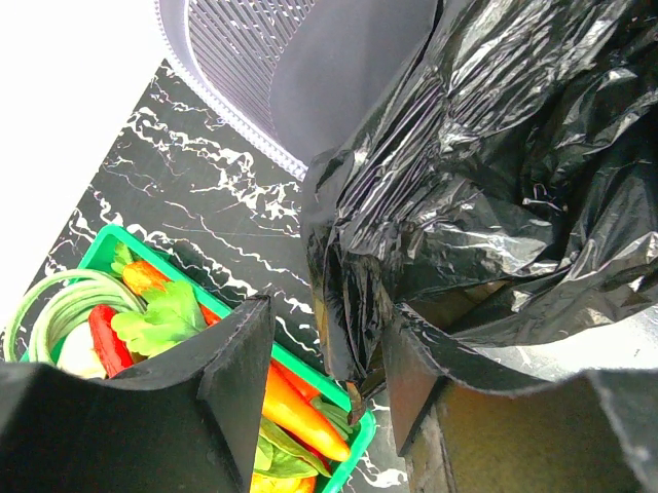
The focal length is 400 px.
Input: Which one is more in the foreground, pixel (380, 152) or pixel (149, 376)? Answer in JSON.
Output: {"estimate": "pixel (149, 376)"}
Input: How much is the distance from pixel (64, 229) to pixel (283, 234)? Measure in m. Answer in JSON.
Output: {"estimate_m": 0.332}
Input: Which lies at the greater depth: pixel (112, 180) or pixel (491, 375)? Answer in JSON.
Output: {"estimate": "pixel (112, 180)"}
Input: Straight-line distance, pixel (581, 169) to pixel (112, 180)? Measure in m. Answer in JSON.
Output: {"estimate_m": 0.576}
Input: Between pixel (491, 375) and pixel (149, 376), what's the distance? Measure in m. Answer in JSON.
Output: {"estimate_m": 0.060}
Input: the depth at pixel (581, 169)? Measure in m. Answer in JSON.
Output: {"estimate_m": 0.119}
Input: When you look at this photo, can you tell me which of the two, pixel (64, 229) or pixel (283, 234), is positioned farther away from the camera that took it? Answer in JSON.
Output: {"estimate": "pixel (64, 229)"}
